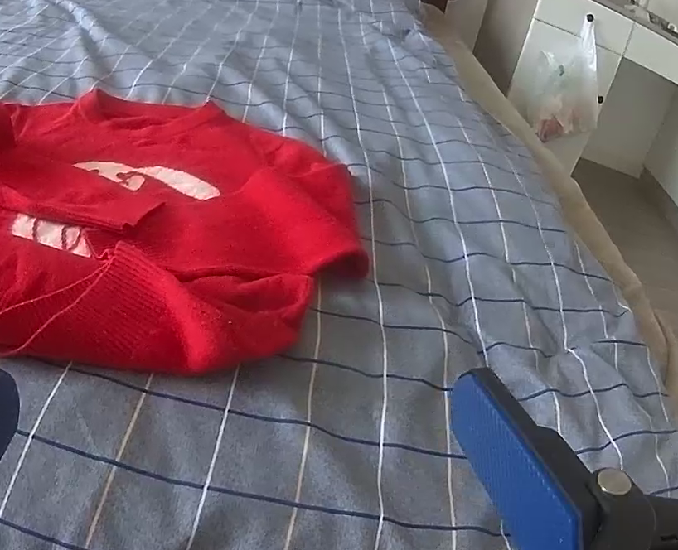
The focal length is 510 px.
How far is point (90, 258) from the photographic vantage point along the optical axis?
31.7cm

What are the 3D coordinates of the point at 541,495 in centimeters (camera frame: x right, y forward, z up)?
(3.8, 8.1, -4.0)

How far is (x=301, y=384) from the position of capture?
31.9 cm

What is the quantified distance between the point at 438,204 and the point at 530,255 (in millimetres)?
110

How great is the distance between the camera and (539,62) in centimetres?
147.5

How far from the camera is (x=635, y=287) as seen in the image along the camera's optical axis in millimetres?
585

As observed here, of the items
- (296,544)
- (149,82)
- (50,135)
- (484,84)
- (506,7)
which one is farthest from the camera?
(506,7)

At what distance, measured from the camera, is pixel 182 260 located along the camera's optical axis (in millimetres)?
362

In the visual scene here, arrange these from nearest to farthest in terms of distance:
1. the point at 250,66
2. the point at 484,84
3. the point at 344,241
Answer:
the point at 344,241 < the point at 250,66 < the point at 484,84

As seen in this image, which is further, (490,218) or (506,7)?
(506,7)

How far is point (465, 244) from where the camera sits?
0.48 meters

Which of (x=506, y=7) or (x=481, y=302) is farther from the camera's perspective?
(x=506, y=7)

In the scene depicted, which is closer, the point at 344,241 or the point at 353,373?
the point at 353,373

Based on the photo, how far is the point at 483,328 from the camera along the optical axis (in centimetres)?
41.1

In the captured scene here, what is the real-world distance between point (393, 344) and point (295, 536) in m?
0.16

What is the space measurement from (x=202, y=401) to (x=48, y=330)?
10.0cm

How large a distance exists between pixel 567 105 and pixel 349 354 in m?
1.60

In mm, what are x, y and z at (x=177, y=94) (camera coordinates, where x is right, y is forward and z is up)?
(-189, 561, 216)

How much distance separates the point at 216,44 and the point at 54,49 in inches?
10.29

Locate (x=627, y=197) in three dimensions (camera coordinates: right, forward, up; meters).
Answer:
(1.439, 2.201, 0.330)

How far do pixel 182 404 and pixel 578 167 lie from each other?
2397mm

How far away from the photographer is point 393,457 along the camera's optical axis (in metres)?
0.30

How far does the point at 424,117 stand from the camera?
26.80 inches
